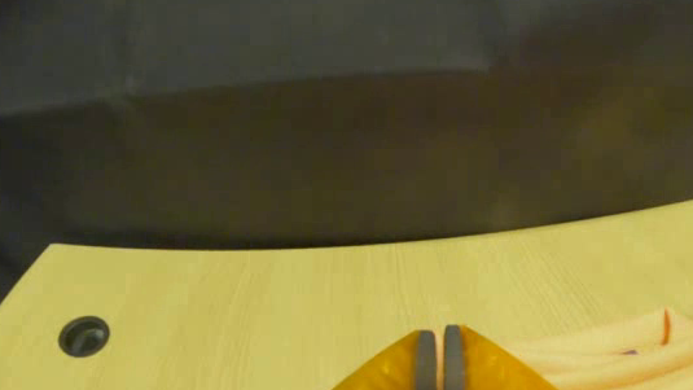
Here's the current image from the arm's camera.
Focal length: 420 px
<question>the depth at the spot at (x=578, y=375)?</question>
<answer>The camera is 21.0 centimetres from the spot at (x=578, y=375).</answer>
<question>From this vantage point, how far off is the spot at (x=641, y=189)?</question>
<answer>The depth is 35.2 centimetres.</answer>
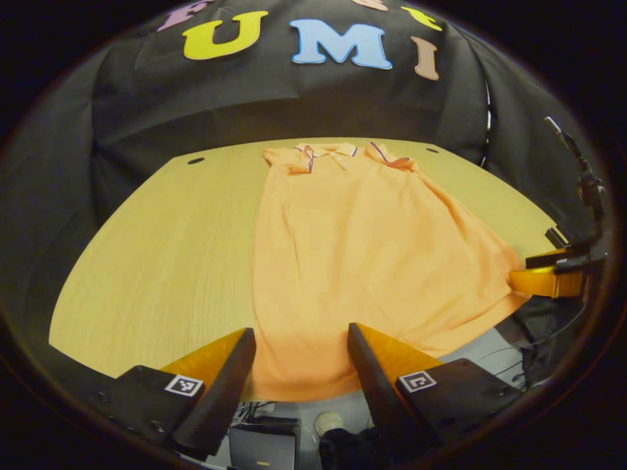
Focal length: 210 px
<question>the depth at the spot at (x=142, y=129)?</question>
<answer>The camera is 54.1 centimetres from the spot at (x=142, y=129).</answer>
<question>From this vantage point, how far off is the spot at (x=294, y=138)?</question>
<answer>The depth is 73.7 centimetres.</answer>
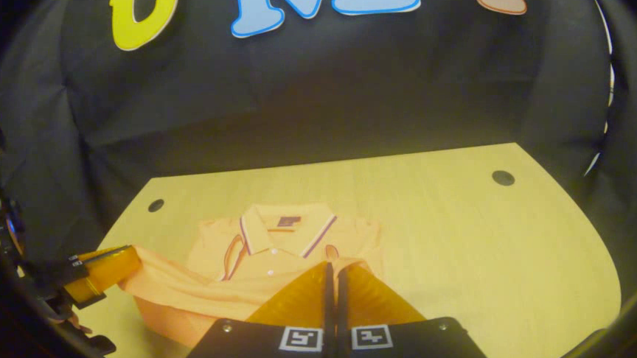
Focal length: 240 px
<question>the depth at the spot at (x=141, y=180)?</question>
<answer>The camera is 62.4 centimetres from the spot at (x=141, y=180).</answer>
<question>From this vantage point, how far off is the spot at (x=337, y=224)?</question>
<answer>The depth is 39.0 centimetres.</answer>
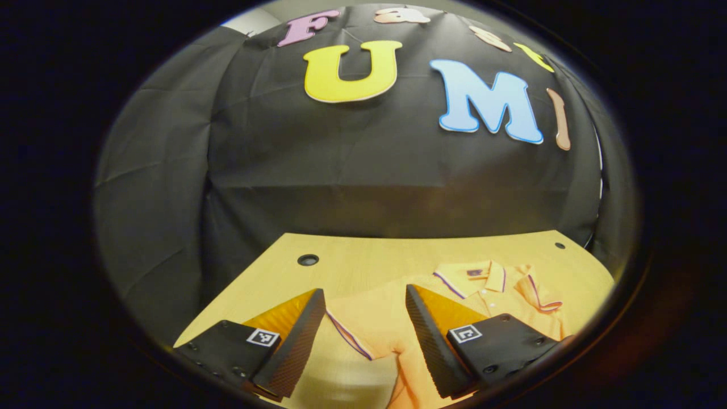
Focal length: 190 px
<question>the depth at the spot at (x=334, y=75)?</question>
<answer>The camera is 45.9 centimetres from the spot at (x=334, y=75).</answer>
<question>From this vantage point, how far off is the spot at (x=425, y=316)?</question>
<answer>The depth is 9.3 centimetres.</answer>
